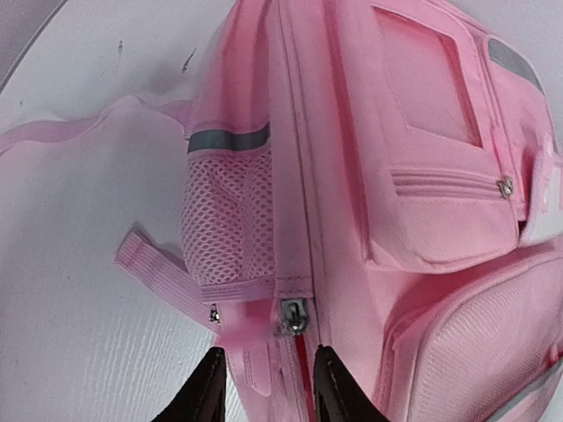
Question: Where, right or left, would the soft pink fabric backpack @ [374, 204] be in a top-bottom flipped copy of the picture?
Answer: right

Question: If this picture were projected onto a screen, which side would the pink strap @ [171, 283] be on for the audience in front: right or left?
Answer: left

